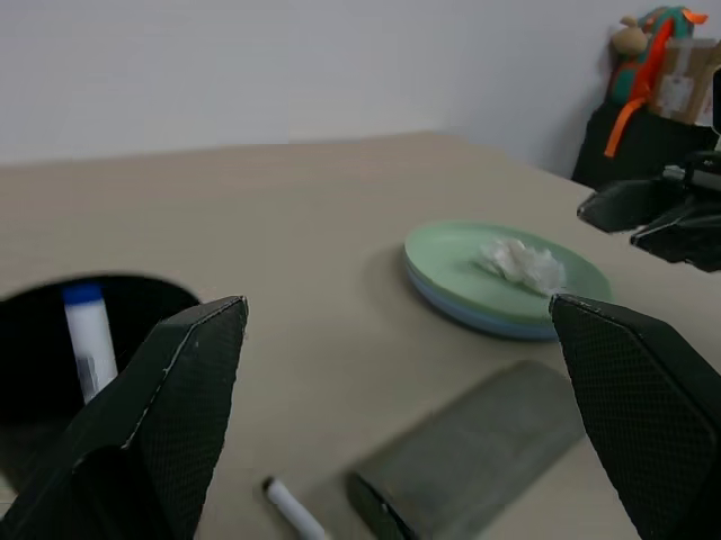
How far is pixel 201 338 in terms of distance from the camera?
77mm

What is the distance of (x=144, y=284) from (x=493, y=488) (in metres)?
0.199

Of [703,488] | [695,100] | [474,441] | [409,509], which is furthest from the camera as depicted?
[695,100]

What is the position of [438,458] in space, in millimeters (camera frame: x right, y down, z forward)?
(40, 97, 227)

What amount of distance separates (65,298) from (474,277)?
337mm

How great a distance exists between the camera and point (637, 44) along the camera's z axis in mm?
1246

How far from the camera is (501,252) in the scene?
43.1cm

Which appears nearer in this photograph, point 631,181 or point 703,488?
point 703,488

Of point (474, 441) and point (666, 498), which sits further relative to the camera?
point (474, 441)

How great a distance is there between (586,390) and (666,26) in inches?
63.40

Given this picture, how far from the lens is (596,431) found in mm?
83

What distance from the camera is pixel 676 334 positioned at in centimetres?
7.3

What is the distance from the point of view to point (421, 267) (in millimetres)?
427

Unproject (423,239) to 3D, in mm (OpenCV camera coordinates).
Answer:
(64, -33, 460)

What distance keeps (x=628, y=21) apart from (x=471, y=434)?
1352 millimetres

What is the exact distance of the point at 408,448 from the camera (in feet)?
0.758

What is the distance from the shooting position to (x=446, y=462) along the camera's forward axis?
226 mm

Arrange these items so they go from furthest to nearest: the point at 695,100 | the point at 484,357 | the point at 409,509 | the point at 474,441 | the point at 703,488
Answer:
the point at 695,100 > the point at 484,357 > the point at 474,441 > the point at 409,509 > the point at 703,488

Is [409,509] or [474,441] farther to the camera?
[474,441]

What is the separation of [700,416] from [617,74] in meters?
1.547

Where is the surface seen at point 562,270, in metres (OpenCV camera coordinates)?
(0.198, -0.001, 0.435)

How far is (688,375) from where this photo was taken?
0.064 meters

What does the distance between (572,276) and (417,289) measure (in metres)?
0.158
